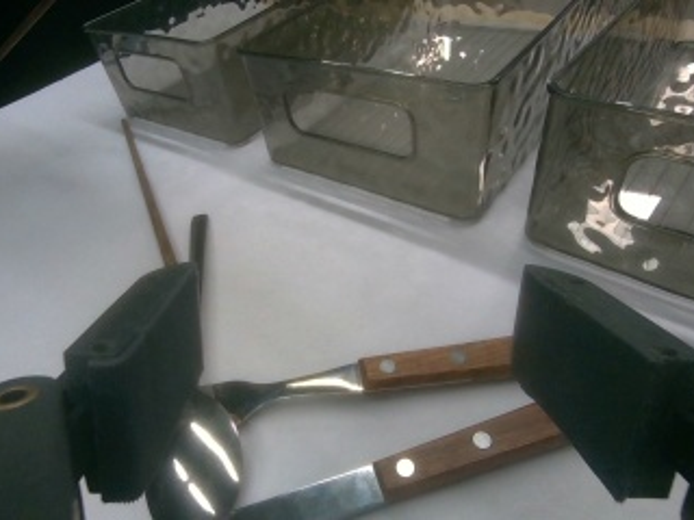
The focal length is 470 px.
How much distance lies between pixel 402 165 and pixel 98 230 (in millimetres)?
193

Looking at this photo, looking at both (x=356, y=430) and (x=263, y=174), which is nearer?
(x=356, y=430)

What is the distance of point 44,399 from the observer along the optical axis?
0.060 m

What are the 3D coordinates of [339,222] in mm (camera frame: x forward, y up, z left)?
(266, 21, 5)

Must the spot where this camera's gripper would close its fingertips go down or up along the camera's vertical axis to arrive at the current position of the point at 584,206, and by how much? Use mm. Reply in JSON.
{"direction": "up", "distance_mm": 29}

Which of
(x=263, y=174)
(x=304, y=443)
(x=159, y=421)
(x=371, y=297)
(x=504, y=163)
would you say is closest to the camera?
(x=159, y=421)

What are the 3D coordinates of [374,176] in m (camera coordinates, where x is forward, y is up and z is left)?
(0.268, 0.047, -0.015)

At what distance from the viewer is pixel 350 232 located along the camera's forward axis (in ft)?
0.849

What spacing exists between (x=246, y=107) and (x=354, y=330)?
19.6 cm

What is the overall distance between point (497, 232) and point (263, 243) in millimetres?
124

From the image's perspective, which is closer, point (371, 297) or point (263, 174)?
point (371, 297)

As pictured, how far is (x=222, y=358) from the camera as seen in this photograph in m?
0.209

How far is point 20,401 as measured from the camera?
5.9cm

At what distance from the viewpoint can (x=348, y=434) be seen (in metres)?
0.178

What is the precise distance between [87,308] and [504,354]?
20.5 cm

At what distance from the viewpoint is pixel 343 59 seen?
0.351 metres

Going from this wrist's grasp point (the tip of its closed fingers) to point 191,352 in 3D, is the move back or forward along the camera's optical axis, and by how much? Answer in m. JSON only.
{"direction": "back", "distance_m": 0.022}

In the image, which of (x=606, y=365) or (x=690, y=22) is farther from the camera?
(x=690, y=22)

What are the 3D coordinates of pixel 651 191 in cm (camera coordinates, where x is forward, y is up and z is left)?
(24.6, 3.4, -15.2)

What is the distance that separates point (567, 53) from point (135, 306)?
0.274 metres

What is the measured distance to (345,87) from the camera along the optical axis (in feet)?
0.775

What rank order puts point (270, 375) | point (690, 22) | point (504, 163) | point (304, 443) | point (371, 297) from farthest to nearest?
1. point (690, 22)
2. point (504, 163)
3. point (371, 297)
4. point (270, 375)
5. point (304, 443)

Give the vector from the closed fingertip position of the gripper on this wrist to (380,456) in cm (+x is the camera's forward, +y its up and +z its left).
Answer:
(5.8, -6.4, -1.1)

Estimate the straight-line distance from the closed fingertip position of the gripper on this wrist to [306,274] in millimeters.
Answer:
130

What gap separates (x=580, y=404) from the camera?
0.270ft

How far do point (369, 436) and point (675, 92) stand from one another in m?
0.300

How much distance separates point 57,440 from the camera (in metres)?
0.052
